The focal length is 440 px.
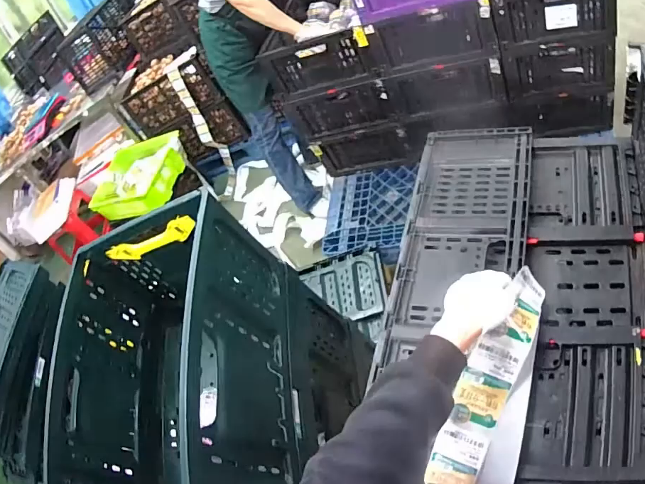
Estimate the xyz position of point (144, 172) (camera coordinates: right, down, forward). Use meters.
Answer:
(-1.008, -0.341, 2.259)

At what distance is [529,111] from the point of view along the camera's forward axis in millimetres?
1312

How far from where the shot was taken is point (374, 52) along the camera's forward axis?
4.121ft

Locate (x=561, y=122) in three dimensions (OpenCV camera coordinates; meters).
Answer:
(0.813, -0.409, 1.295)

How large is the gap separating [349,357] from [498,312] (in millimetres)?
559

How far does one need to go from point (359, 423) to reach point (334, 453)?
3.6 cm

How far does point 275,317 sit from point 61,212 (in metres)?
1.883

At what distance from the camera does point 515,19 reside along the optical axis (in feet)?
3.478

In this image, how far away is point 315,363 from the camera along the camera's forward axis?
828 millimetres

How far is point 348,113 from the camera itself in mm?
1497

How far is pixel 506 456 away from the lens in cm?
42.9

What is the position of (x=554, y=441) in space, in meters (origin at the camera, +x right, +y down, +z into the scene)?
(0.263, 0.257, 0.442)

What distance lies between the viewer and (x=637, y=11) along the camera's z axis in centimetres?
154.0

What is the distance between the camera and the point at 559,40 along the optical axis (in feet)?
3.521

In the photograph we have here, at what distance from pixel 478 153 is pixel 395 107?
785 millimetres

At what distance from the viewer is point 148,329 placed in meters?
0.907
